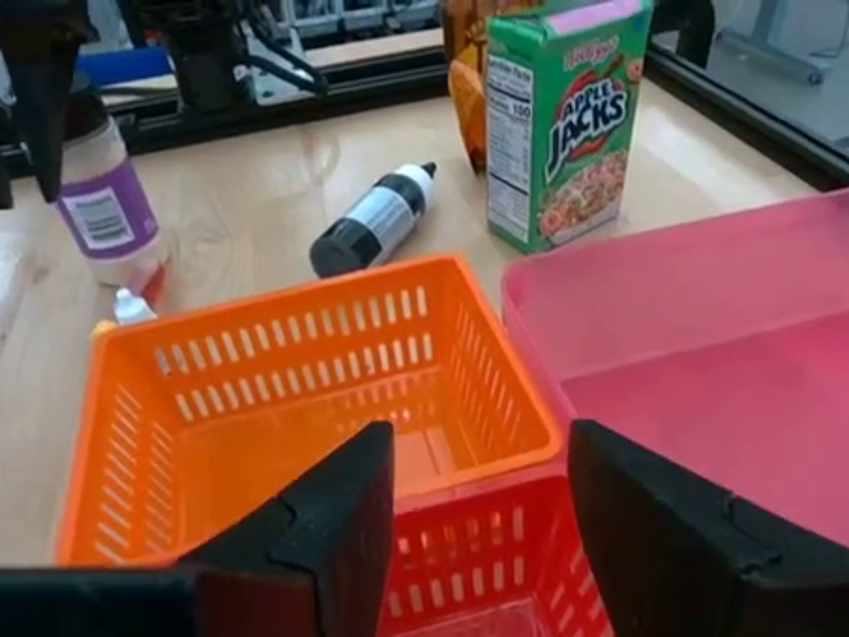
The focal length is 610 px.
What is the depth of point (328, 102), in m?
0.512
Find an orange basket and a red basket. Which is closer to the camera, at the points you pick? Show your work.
Orange basket: at (237, 386), depth ~ 26.9 cm
Red basket: at (490, 609), depth ~ 20.4 cm
Compare the depths: 20.4 < 26.9
Closer to the camera: red basket
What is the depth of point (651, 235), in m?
0.241
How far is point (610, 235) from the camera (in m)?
0.363
